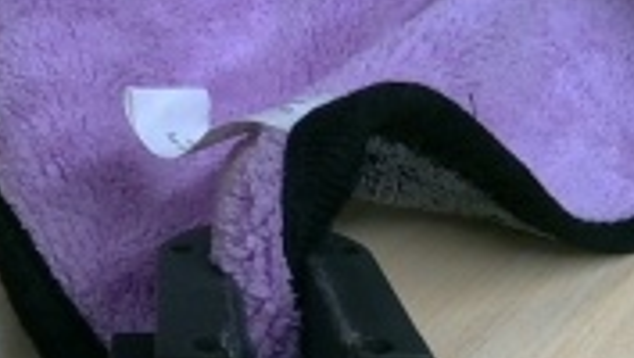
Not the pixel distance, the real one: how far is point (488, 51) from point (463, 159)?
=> Point (488, 51) and point (463, 159) sit about 2.9 inches from each other.
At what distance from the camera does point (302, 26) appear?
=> The image puts point (302, 26) at a depth of 8.2 inches.
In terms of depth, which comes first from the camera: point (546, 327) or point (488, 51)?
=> Of point (546, 327) and point (488, 51), the shallower in depth is point (546, 327).
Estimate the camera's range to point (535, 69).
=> The distance between the camera and point (535, 69) comes out to 8.9 inches.
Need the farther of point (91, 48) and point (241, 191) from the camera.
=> Between point (91, 48) and point (241, 191), the one lying at greater depth is point (91, 48).
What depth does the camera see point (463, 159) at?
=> The camera is separated from point (463, 159) by 6.1 inches.
